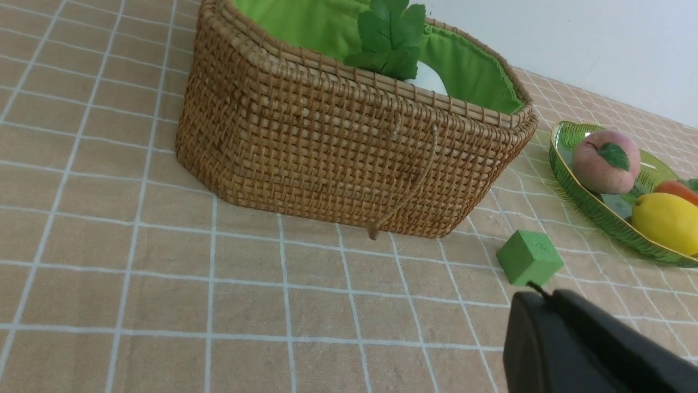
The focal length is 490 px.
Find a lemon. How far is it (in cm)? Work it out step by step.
Location: (665, 214)
Endpoints: (659, 244), (679, 196)
Span in pixels = sqrt((679 - 659)^2 + (244 - 196)^2) = 52 px
Actual span ≈ 5.6 cm
Depth = focal length * actual span / span in pixels = 490 * 5.6 / 52 = 52.8 cm
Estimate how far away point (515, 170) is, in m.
0.560
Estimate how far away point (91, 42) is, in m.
0.435
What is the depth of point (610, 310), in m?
0.435
